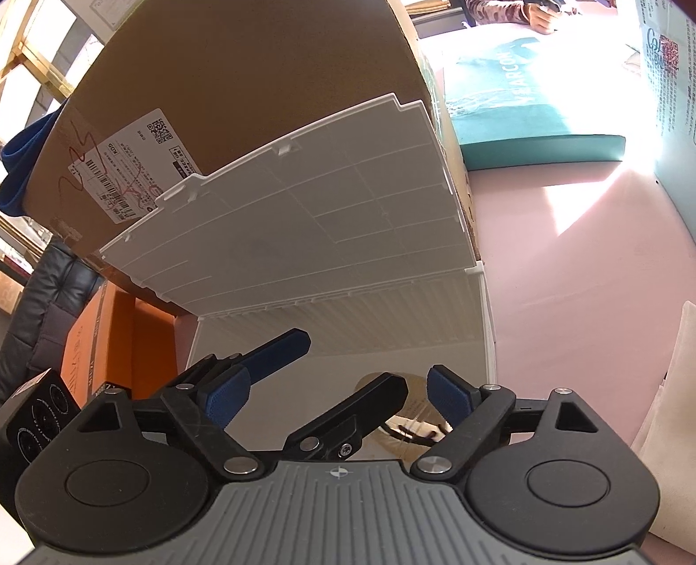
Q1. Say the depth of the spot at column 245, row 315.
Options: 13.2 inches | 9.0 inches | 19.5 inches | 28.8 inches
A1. 9.0 inches

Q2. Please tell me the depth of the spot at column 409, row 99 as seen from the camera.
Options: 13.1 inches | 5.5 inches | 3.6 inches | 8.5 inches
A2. 5.5 inches

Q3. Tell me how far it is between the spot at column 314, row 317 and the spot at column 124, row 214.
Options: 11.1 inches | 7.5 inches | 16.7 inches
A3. 7.5 inches

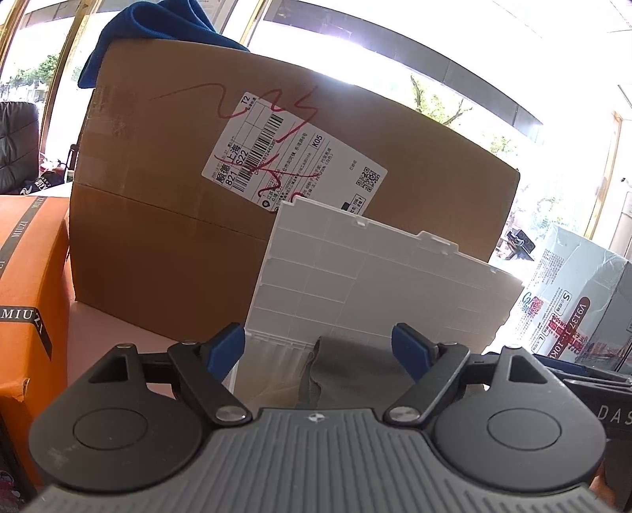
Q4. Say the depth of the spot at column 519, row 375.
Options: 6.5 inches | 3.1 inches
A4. 3.1 inches

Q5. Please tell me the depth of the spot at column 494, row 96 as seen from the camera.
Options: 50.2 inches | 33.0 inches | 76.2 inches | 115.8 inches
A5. 115.8 inches

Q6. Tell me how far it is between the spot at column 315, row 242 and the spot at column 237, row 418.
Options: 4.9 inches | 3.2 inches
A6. 4.9 inches

